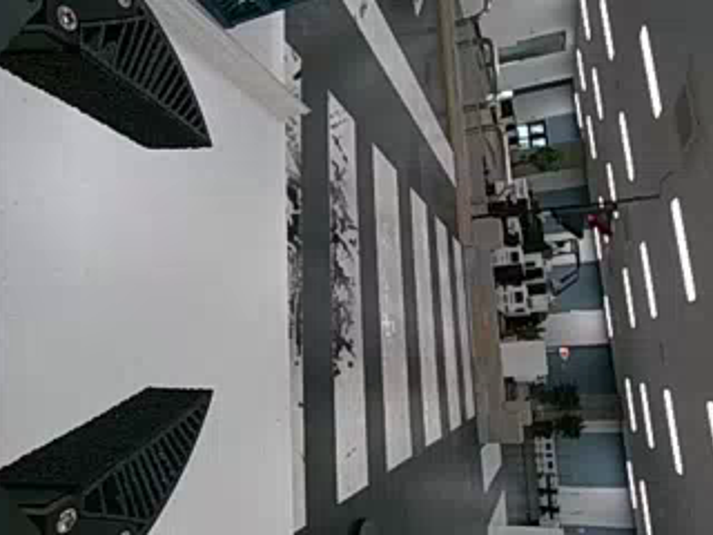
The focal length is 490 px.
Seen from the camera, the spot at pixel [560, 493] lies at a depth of 13.27 m.
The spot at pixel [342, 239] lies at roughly 2.79 m from the camera.
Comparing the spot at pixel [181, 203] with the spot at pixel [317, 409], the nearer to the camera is the spot at pixel [181, 203].
